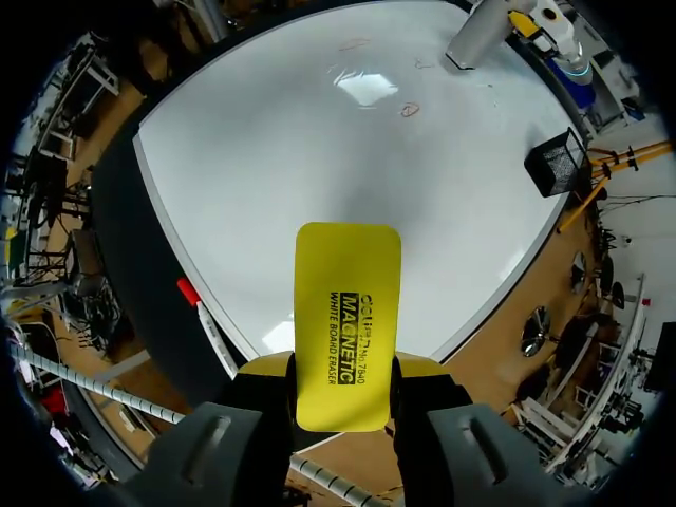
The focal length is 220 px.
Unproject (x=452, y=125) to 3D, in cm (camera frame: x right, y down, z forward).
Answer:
(15.0, -18.4, 24.0)

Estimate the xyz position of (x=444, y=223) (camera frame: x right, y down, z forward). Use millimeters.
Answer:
(117, -41, 239)

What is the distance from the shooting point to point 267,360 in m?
0.087

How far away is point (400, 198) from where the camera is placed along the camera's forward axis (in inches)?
9.29

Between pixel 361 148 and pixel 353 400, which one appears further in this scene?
pixel 361 148

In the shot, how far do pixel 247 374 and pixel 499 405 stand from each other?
428 mm

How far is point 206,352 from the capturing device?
0.223 m

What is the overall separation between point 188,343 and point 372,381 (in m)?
0.263

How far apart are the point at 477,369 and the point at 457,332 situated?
9.2 cm

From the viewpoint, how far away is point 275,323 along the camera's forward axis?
0.229 metres

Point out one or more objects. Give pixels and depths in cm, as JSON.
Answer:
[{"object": "yellow eraser", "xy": [348, 317], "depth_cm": 8.7}]

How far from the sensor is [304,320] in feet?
0.281

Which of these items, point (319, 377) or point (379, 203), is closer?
point (319, 377)

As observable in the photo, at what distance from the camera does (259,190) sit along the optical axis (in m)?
0.229

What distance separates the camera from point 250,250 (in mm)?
228

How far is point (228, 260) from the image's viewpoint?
0.744ft

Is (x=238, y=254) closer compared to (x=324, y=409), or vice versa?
(x=324, y=409)

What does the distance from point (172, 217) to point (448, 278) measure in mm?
353
